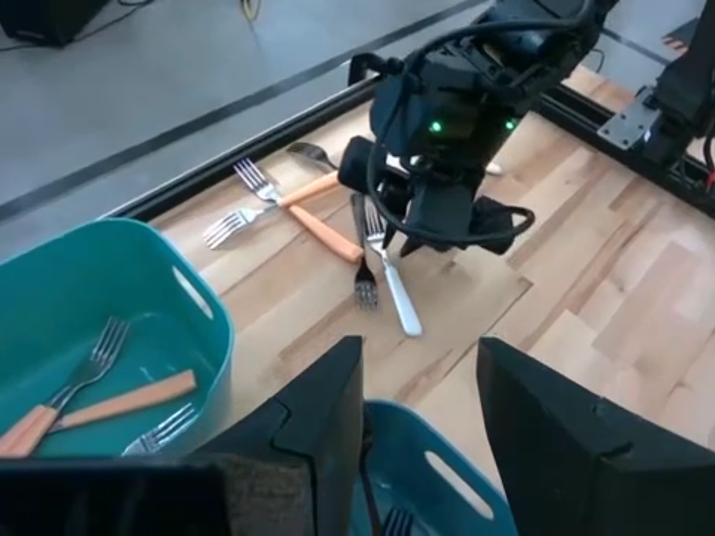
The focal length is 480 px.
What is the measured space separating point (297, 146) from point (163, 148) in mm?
1409

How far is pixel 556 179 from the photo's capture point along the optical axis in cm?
65.4

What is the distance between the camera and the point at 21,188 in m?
1.69

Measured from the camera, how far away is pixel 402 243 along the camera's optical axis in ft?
1.82

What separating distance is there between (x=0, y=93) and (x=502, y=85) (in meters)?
2.29

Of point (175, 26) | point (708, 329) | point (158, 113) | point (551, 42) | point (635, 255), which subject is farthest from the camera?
point (175, 26)

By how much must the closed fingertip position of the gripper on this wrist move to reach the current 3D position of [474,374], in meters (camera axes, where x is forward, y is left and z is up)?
(0.369, -0.102, -0.087)

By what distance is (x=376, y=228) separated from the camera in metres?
0.58

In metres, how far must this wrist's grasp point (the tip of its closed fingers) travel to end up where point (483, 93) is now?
0.31

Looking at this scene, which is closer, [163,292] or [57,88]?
[163,292]

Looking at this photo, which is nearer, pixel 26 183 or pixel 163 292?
pixel 163 292

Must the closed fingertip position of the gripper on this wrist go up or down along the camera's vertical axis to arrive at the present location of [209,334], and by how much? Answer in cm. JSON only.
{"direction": "down", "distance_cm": 3.8}

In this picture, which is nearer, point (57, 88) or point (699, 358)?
point (699, 358)

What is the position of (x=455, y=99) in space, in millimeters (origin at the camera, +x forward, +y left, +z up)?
(360, -74, 127)

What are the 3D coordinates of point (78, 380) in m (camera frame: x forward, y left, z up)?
(0.445, 0.253, -0.102)

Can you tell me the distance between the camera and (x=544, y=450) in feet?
0.23

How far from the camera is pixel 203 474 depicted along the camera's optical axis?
35mm

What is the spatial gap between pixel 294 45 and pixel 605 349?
2.25 meters

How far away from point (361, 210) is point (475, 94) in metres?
0.25

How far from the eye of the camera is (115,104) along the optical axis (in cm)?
198.7

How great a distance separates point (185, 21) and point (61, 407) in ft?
8.00

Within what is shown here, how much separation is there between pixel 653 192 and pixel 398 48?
6.612ft

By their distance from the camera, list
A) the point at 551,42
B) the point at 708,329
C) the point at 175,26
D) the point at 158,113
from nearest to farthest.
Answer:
the point at 551,42, the point at 708,329, the point at 158,113, the point at 175,26

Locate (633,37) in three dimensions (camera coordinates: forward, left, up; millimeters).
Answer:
(2617, -1544, 1286)

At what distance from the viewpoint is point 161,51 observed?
222.5 cm

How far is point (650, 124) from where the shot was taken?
2.325 feet

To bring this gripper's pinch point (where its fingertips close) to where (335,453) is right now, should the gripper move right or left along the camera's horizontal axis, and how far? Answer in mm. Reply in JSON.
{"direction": "left", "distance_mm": 18}
